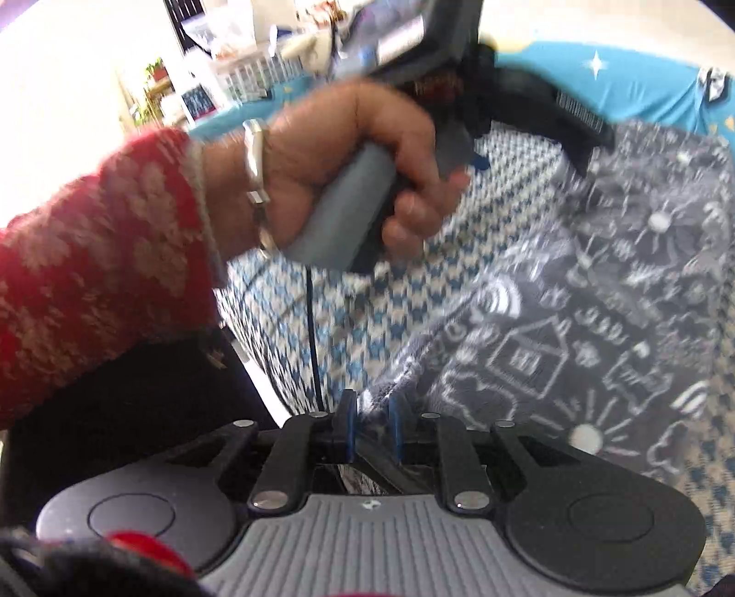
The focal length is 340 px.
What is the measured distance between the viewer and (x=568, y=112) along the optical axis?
13.1 centimetres

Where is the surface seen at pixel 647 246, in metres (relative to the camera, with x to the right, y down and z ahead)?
(0.234, -0.061, 0.214)

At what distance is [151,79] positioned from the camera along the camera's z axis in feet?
3.781

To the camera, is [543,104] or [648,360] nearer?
[543,104]

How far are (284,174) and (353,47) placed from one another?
0.090m

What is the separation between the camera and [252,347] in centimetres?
33.8

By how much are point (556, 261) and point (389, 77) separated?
0.585 feet

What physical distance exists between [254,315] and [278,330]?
48 mm

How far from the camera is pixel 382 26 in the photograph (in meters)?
0.124

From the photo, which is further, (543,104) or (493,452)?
(543,104)

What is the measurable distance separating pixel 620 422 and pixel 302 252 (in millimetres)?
182

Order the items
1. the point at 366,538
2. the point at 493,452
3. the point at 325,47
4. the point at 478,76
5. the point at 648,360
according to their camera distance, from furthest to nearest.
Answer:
the point at 325,47, the point at 648,360, the point at 478,76, the point at 493,452, the point at 366,538

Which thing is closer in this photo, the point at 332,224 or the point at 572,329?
the point at 332,224

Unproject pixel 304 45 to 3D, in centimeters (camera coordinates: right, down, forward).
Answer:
(-12.4, -52.2, 49.0)

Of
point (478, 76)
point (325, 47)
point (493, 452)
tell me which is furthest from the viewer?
point (325, 47)

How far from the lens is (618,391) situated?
14.9cm

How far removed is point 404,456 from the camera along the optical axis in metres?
0.088

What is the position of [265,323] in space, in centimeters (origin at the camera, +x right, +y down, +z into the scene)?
(-9.9, 0.4, 31.5)

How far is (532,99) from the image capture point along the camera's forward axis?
0.428 ft

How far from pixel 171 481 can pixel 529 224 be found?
0.347 meters

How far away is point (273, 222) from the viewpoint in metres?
0.139

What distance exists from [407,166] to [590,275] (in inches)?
6.54

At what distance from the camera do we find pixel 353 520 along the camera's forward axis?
0.051 metres
